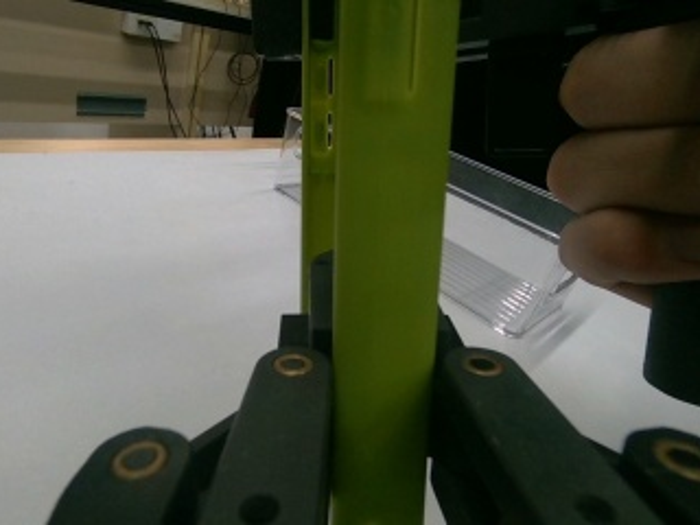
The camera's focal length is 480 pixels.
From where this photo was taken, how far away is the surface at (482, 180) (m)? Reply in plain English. Estimated at 0.397 m.
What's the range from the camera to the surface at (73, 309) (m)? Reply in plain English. Looks like 0.215 m.
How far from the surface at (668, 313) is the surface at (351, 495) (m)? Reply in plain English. Best guess: 0.094 m.
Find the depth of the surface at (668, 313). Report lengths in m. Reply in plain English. That's 0.122 m.
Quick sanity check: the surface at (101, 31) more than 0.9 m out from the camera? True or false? true
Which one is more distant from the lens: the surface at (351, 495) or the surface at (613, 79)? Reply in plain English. Looks like the surface at (613, 79).
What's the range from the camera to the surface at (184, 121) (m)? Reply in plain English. Roughly 1.588 m from the viewpoint.
